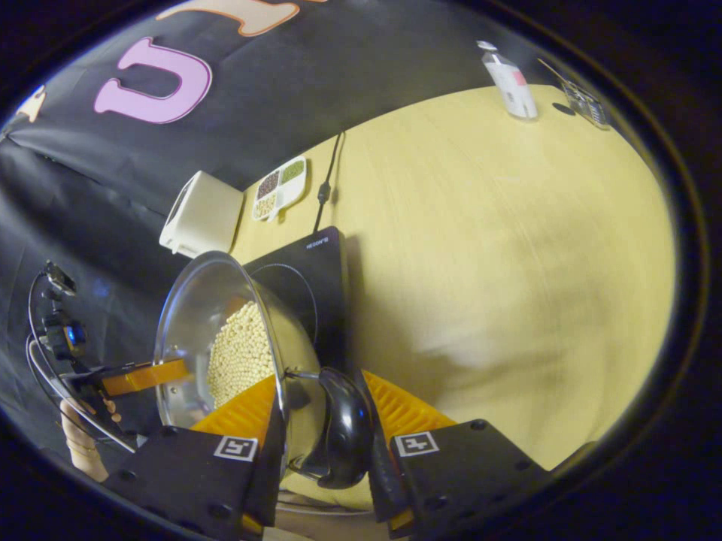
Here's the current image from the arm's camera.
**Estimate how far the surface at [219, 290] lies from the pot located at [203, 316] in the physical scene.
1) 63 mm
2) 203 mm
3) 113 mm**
1

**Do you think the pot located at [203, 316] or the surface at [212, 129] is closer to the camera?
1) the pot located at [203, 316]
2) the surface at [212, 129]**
1

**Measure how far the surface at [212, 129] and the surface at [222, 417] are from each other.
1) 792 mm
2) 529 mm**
2

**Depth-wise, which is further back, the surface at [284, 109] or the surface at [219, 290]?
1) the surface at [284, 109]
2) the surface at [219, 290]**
1

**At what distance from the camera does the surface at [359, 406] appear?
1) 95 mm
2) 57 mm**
1

